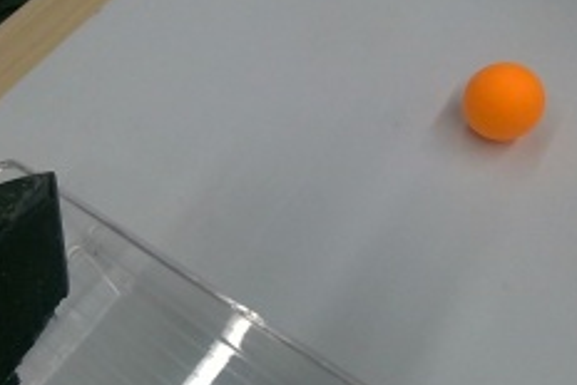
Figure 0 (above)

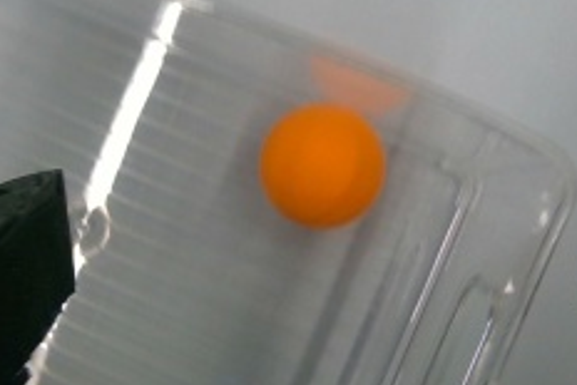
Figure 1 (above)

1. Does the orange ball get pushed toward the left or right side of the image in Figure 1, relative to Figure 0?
left
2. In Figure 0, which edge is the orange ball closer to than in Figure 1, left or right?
right
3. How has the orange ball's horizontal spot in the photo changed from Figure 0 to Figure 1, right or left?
left
